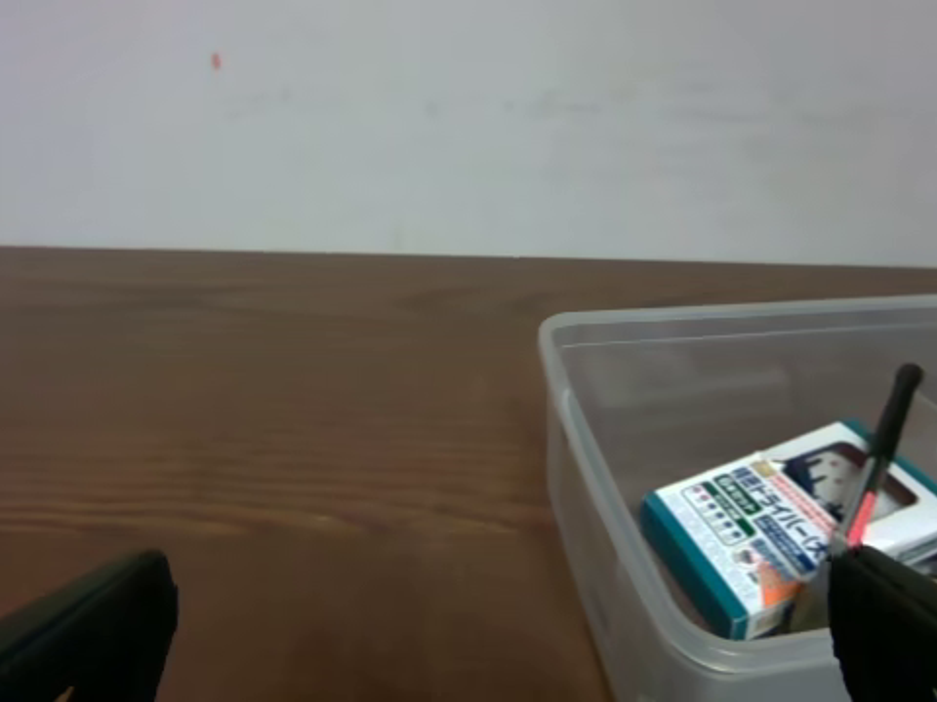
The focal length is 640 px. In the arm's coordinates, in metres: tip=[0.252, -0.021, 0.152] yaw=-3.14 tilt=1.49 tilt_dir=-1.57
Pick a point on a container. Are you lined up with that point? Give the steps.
Container: at (690, 383)
Spot straight below the gripper: below the picture
Offset right in the picture ≈ 0.098 m
Offset up in the picture ≈ 0.225 m
Picture right, in the arm's axes = (cos(yaw), sin(yaw)) = (cos(-3.14), sin(-3.14)) = (-1.000, -0.002)
Picture up, in the arm's axes = (-sin(yaw), cos(yaw)) = (0.002, -1.000)
Move = offset right * picture right + offset up * picture up = 0.098 * (-1.000, -0.002) + 0.225 * (0.002, -1.000) = (-0.098, -0.225) m
Target = tip + move = (0.252, -0.021) + (-0.098, -0.225) = (0.154, -0.246) m
Distance to move = sqrt((-0.098)^2 + (-0.225)^2) = 0.245 m
Lined up (within 0.02 m)? 0.245 >= 0.02, so no
